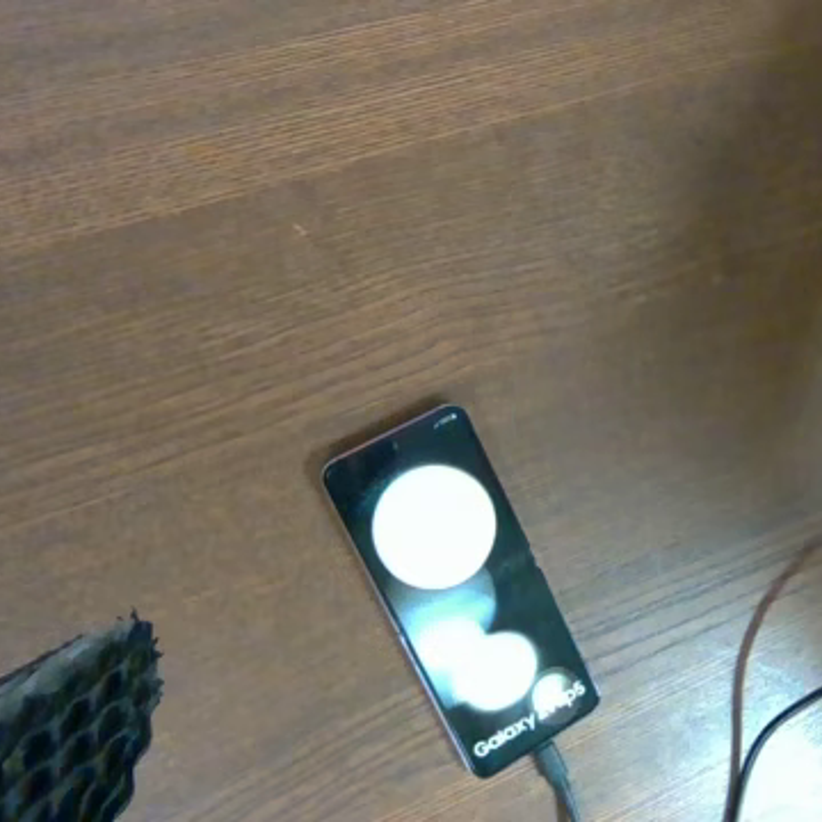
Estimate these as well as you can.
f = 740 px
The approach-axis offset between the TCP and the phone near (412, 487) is 21.3 centimeters.
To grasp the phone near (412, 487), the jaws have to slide left.
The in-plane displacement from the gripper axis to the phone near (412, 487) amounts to 4.5 centimeters to the left and 10.4 centimeters down.
